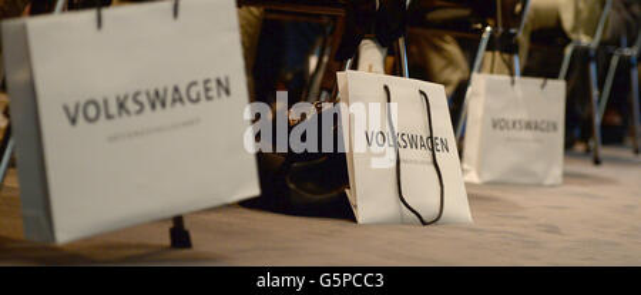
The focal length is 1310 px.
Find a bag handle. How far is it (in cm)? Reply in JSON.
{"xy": [433, 160], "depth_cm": 301.8}
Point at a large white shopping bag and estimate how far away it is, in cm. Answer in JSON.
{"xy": [403, 147], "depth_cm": 297.6}
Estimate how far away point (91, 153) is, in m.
2.34
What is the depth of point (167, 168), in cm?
241.3
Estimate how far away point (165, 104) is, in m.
2.41
